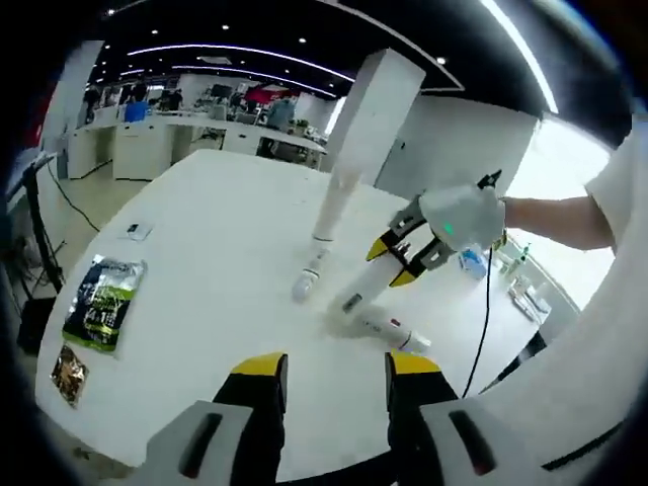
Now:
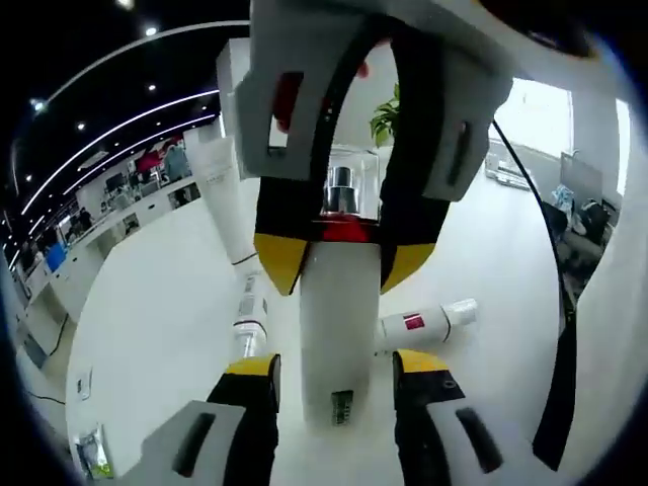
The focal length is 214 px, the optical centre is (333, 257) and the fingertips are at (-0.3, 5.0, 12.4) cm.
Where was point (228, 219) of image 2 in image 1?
[331, 214]
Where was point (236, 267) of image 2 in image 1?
[314, 240]
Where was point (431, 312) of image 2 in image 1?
[405, 328]
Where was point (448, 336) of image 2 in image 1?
[404, 345]
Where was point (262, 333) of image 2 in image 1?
[317, 283]
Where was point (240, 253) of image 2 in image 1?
[323, 235]
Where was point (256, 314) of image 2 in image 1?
[319, 272]
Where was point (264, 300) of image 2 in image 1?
[324, 268]
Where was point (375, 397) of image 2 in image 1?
[359, 348]
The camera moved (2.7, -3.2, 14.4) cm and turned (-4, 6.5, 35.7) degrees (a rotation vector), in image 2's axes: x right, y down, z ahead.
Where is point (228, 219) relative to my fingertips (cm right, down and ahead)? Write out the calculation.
Match in image 1: (331, 214)
Lens distortion: too large to triangulate
Depth ≈ 22.8 cm
Right of the camera ≈ -12.4 cm
Down from the camera ≈ -4.5 cm
Offset = (right, down, depth) - fingertips = (-12.4, -4.5, 22.8) - (-0.3, 5.0, 12.4) = (-12.1, -9.5, 10.4) cm
Would the fingertips close on that exact spot? no
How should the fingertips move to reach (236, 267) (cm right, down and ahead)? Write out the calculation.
Match in image 1: (314, 240)
Lens distortion: too large to triangulate
Depth ≈ 26.1 cm
Right of the camera ≈ -12.8 cm
Down from the camera ≈ 1.4 cm
Offset = (right, down, depth) - fingertips = (-12.8, 1.4, 26.1) - (-0.3, 5.0, 12.4) = (-12.5, -3.6, 13.7) cm
Would the fingertips close on that exact spot? no
